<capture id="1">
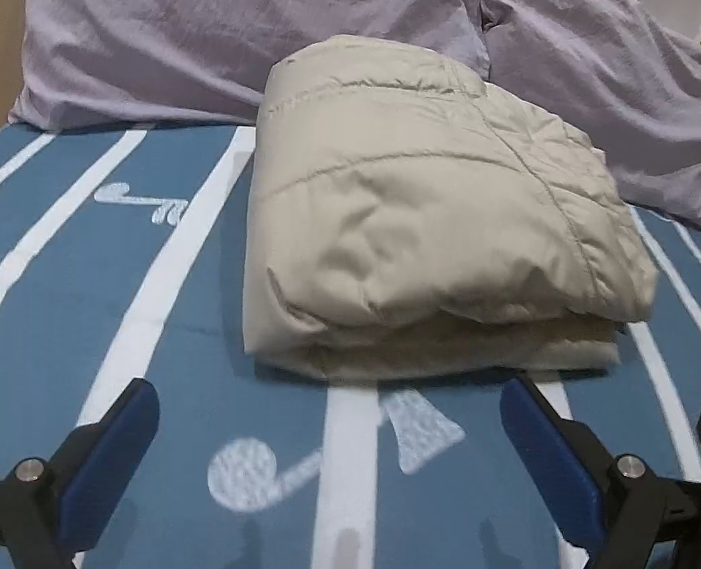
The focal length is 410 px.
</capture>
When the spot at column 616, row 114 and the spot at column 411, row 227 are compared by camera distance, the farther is the spot at column 616, row 114.
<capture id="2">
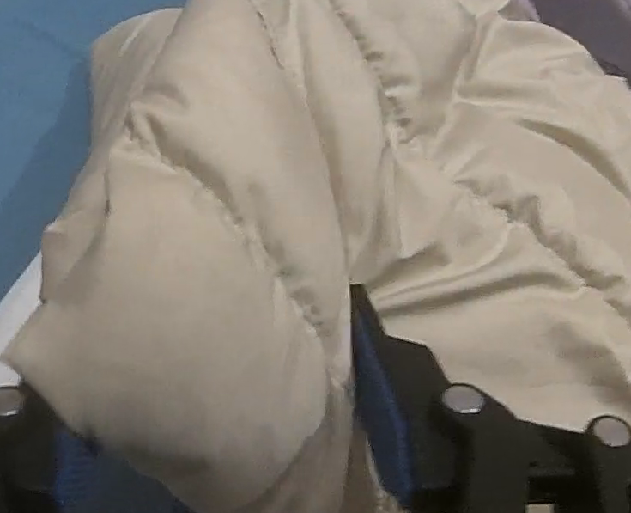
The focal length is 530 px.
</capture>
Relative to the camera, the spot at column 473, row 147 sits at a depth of 7 inches.
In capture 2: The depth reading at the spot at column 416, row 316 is 6 inches.
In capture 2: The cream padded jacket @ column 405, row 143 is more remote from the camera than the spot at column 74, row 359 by 3 inches.
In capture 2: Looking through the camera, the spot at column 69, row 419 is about 3 inches away.
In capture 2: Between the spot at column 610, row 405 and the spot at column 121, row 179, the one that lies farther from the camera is the spot at column 610, row 405.
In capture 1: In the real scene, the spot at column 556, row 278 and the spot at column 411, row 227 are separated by 3 inches, point to point.
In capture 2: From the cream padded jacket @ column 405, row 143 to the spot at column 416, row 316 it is 2 inches.
